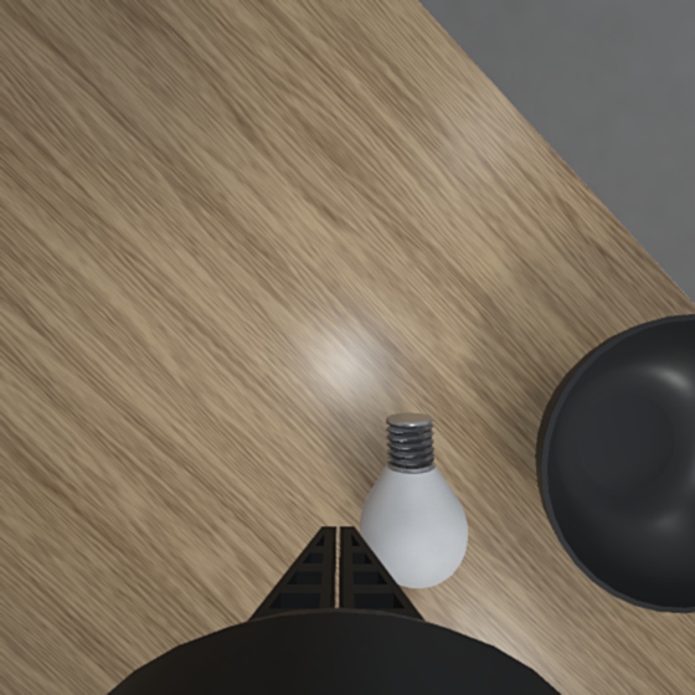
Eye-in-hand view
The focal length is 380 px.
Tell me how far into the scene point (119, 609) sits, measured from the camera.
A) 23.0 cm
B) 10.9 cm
A)
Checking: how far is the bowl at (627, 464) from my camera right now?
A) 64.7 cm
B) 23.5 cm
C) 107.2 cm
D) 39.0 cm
B)
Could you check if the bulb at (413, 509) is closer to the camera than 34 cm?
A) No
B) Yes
B)
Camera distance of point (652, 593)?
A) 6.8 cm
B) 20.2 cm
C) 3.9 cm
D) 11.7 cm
B)
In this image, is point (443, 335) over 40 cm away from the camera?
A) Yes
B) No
B)
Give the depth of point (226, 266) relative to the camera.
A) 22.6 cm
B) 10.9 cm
A)
